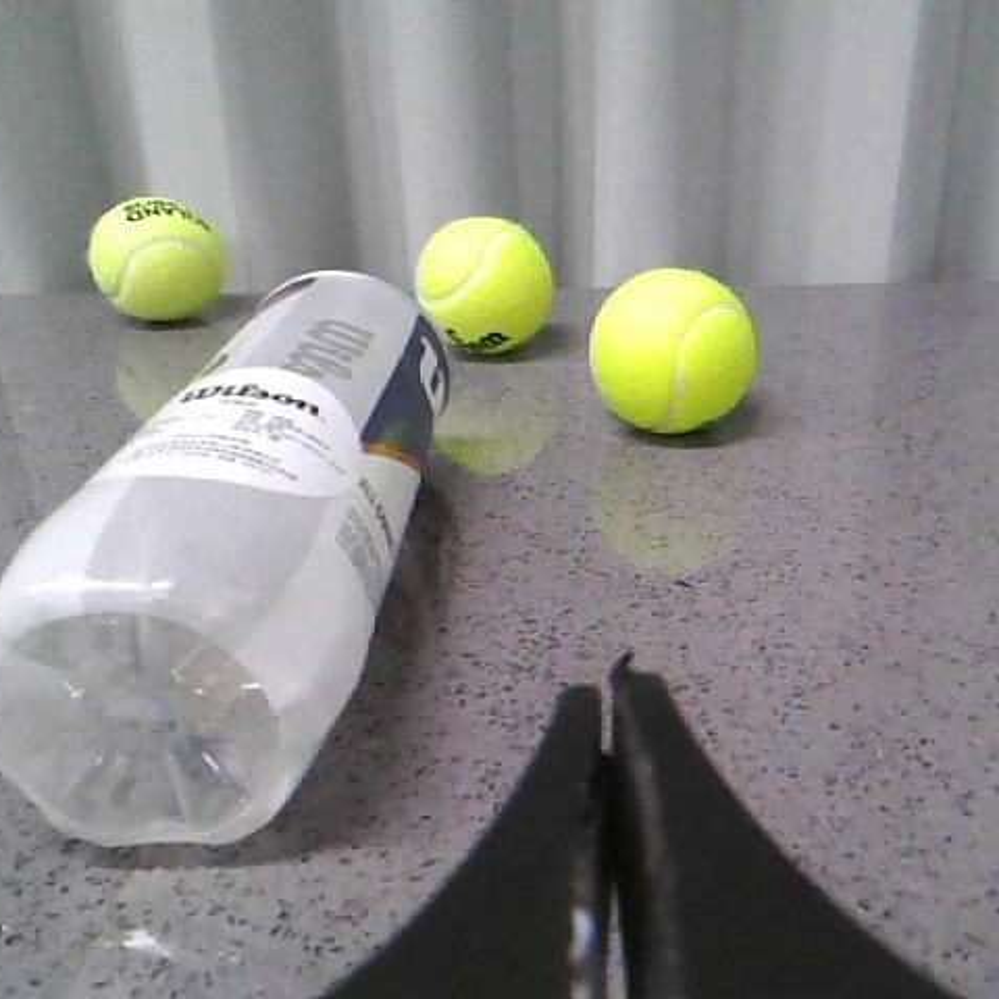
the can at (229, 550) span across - 6.9 centimetres
